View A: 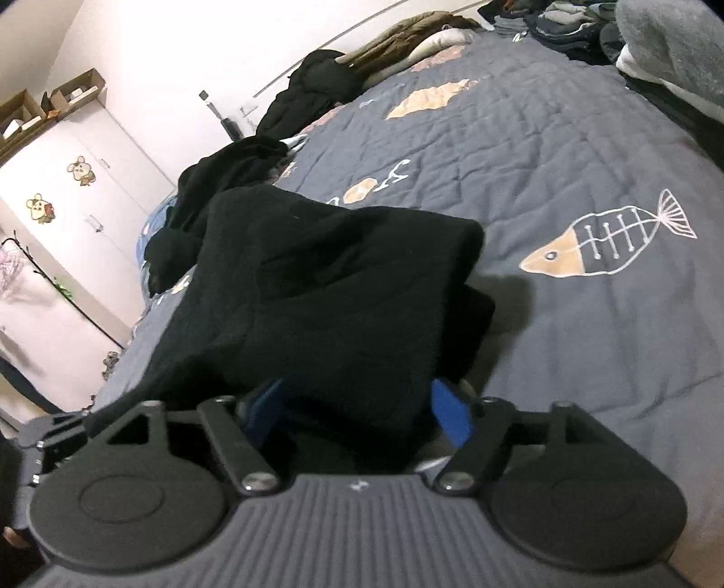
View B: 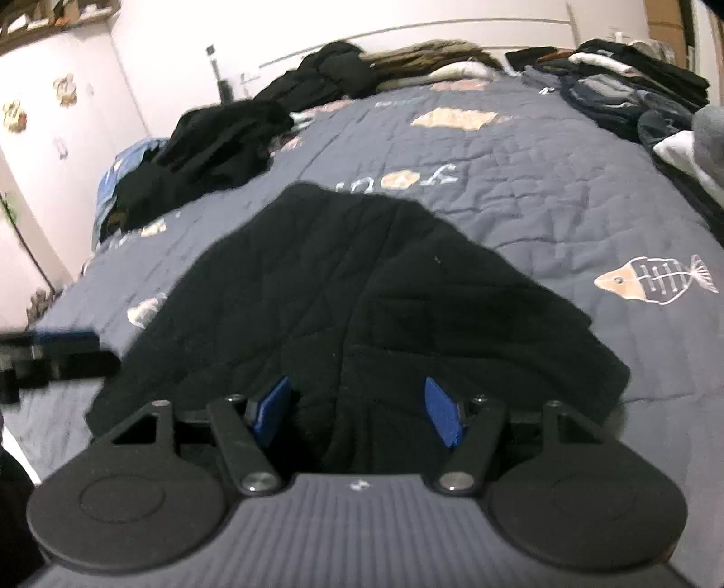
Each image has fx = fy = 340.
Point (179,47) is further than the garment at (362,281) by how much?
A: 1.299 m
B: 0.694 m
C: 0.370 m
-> A: 1.299 m
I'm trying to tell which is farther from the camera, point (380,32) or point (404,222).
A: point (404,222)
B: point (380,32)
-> B: point (380,32)
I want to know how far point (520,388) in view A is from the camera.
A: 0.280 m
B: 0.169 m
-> B: 0.169 m
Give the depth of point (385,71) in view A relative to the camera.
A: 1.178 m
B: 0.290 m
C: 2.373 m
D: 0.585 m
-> A: 1.178 m
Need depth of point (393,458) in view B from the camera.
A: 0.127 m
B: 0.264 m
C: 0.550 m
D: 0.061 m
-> A: 0.127 m
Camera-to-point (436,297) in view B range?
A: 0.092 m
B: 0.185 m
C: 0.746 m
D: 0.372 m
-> B: 0.185 m
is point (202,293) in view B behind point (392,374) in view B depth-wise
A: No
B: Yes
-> B: Yes
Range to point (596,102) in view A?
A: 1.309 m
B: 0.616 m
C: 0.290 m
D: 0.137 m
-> C: 0.290 m
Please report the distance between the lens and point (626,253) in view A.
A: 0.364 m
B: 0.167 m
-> B: 0.167 m
